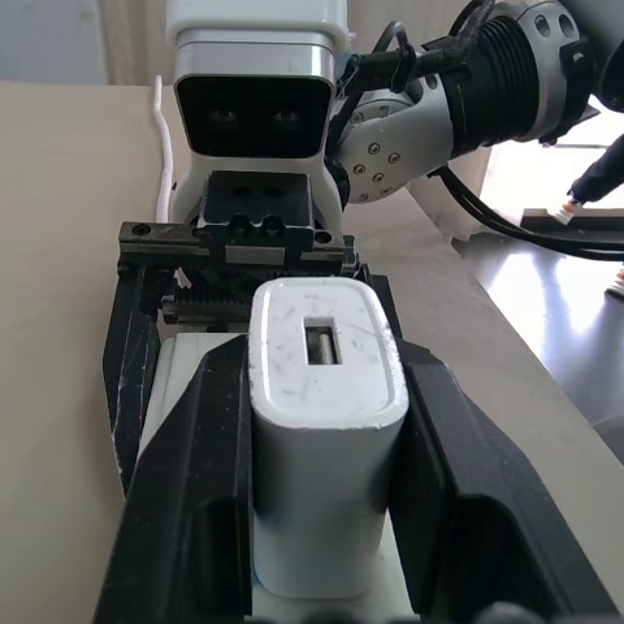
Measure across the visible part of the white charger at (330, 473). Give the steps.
Physical size ≈ 5.6 cm
Edge pixels: (325, 277), (334, 597)
Size in the image = √((334 - 325)² + (597 - 277)²) = 320 px
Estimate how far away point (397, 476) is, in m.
0.075
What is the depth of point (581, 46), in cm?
21.8
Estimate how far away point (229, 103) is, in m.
0.133
